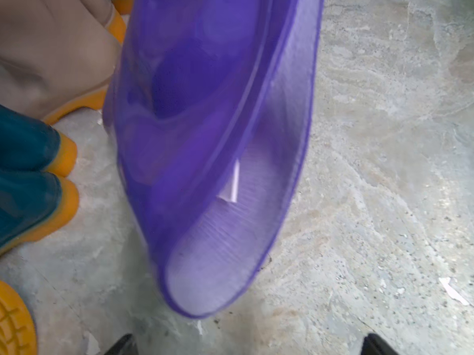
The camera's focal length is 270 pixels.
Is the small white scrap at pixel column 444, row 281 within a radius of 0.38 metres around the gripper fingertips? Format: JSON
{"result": true}

